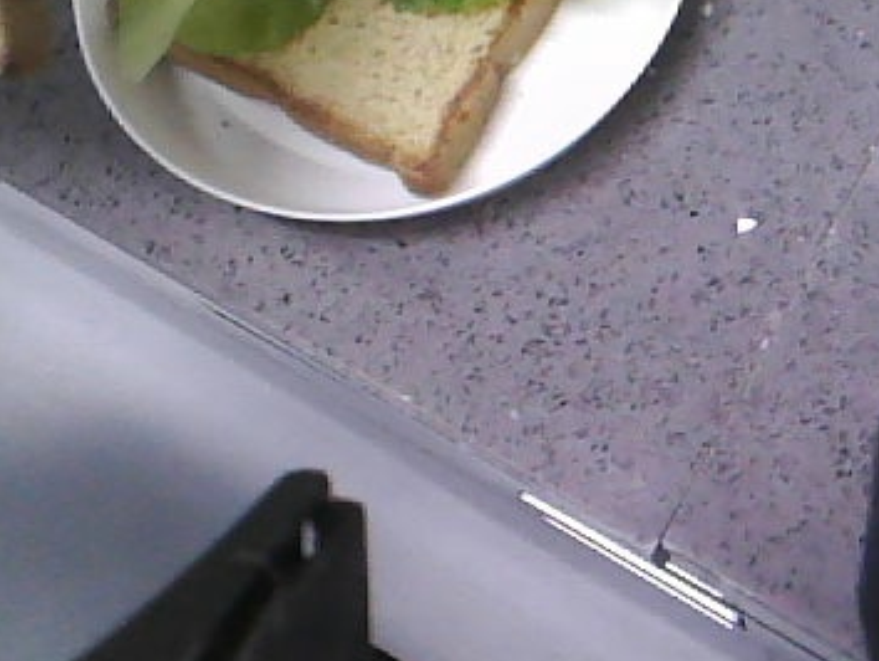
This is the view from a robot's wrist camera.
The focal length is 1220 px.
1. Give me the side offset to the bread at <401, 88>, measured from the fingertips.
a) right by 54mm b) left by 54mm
b) left by 54mm
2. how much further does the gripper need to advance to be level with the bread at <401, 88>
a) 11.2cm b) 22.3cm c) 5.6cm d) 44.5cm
b) 22.3cm
